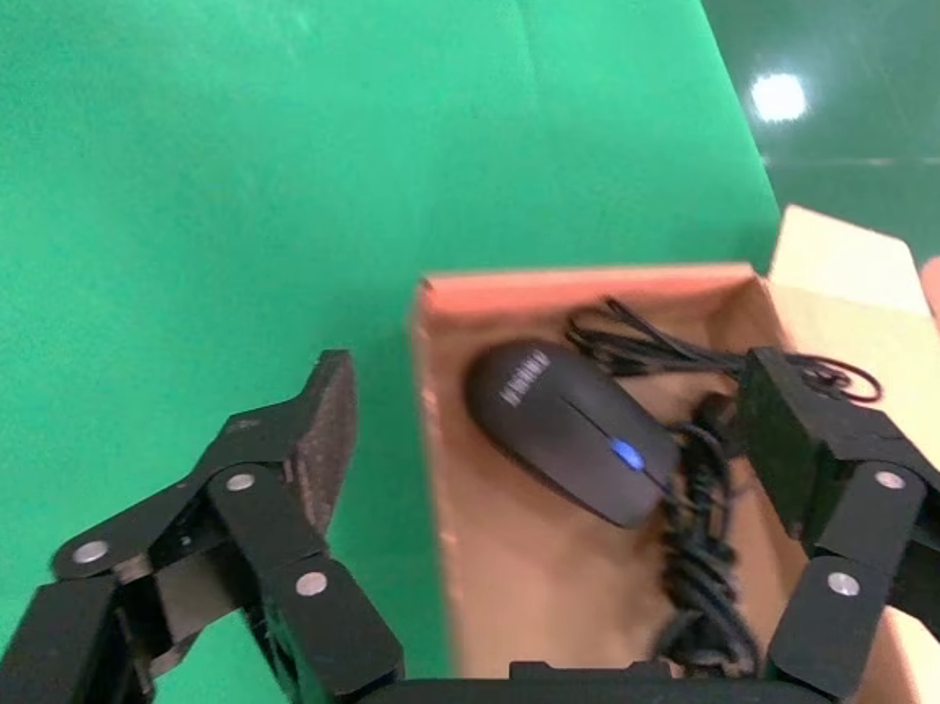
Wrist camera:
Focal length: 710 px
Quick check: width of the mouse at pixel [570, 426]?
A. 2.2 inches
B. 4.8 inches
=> A
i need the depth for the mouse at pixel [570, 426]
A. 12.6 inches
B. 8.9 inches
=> A
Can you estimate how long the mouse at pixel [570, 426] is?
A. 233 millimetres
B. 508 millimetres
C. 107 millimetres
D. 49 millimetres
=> C
